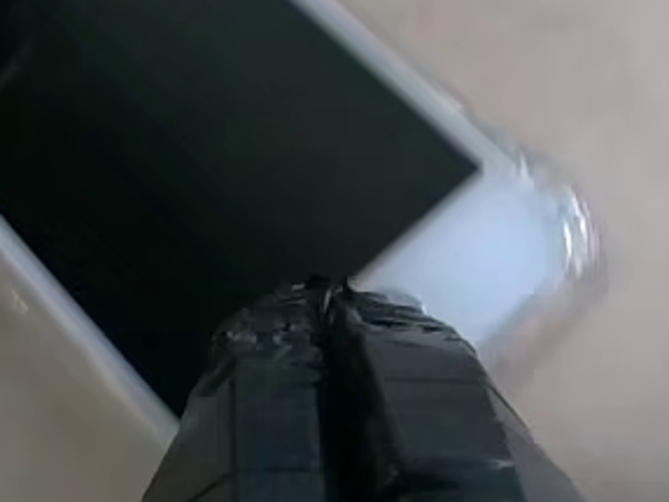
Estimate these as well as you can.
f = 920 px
Question: Which is farther from the spot the photo was taken from, the surface at 509,113 or the surface at 276,379?
Answer: the surface at 509,113

Question: Distance of the surface at 553,293 from camera < 2 inches? (yes/no)
Answer: no

Question: Which has more distance from the camera: the surface at 509,412 or the surface at 488,38?
Answer: the surface at 488,38

Question: Measure how much further back the surface at 472,94 is relative to the surface at 427,440. In inches, please.
Answer: 2.5 inches

